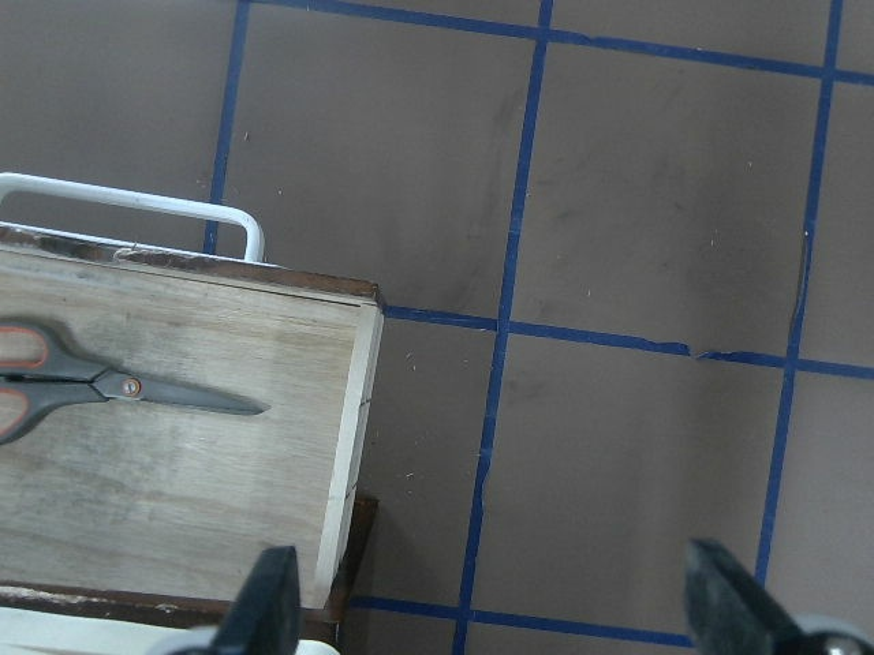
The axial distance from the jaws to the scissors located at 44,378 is 23.0 cm.
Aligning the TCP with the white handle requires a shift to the left.
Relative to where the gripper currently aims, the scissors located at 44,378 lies 25.9 cm left and 0.3 cm up.
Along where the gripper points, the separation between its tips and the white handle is 22.6 cm.
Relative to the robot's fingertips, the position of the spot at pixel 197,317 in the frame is higher.
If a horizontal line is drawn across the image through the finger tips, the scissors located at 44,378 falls above it.
